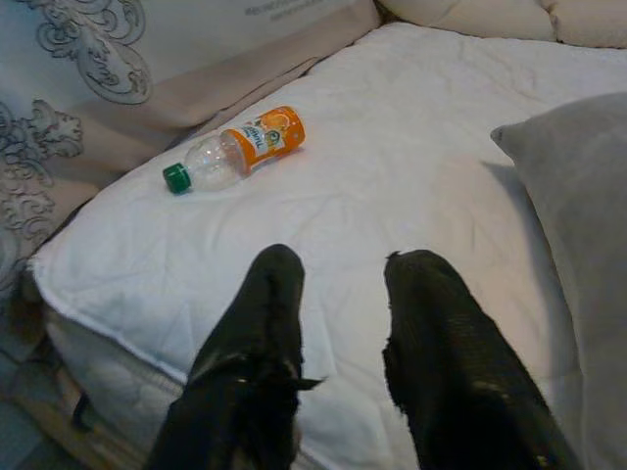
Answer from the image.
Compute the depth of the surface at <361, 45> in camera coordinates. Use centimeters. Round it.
90cm.
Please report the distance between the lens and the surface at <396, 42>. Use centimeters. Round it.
92cm.
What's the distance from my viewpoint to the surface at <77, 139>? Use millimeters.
Somewhere near 444mm.
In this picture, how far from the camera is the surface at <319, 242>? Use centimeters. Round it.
Approximately 39cm.
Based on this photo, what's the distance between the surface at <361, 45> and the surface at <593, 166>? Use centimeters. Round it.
roughly 70cm
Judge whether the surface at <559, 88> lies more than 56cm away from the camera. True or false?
true
